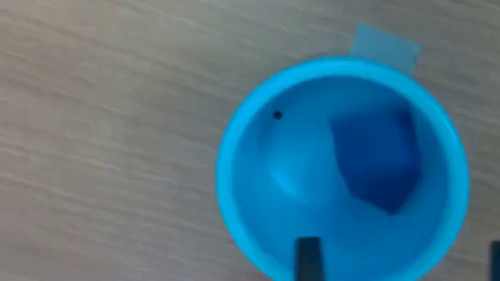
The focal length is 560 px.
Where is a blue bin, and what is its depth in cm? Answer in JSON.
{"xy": [277, 220], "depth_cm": 26.2}
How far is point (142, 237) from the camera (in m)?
0.315
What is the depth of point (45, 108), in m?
0.306
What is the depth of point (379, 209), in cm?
28.0
